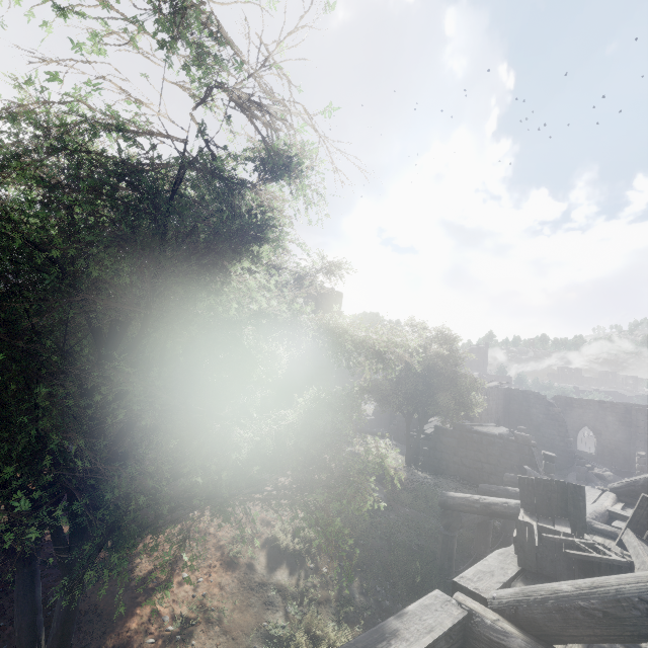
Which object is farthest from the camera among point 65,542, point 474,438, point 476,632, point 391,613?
point 474,438

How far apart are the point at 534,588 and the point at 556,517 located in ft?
11.6

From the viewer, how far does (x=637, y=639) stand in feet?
8.48

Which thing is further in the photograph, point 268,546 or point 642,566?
point 268,546

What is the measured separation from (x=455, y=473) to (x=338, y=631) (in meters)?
12.0

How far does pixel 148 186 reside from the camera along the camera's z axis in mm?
2055

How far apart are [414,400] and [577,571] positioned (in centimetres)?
1187

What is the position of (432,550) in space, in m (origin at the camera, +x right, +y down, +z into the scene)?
(3.20, 6.66, 9.53)

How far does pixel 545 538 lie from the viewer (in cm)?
402

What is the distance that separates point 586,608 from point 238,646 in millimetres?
5375

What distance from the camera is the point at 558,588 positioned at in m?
3.04

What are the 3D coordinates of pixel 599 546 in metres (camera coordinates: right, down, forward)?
(3.32, 2.68, 3.90)

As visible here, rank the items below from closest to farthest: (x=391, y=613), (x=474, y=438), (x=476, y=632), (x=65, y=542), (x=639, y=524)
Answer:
(x=476, y=632), (x=65, y=542), (x=639, y=524), (x=391, y=613), (x=474, y=438)

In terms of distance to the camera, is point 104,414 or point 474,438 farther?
point 474,438

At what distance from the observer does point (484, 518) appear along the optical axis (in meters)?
9.07

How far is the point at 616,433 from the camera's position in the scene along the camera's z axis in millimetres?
33750

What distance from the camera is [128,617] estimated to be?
523 centimetres

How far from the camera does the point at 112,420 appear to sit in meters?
3.21

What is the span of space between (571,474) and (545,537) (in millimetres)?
30139

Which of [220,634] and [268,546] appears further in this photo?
[268,546]

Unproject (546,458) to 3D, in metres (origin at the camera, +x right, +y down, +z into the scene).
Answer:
(11.06, 6.68, 16.12)

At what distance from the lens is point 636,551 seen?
4.88 m

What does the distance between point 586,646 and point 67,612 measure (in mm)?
5484
